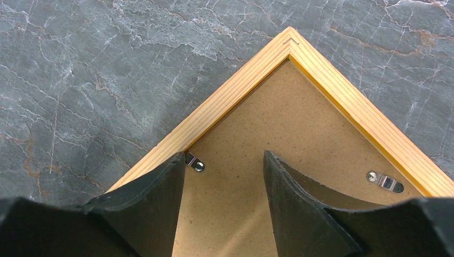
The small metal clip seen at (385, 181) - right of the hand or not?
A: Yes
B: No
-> A
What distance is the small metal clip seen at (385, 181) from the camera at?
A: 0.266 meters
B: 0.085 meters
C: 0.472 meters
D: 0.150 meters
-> D
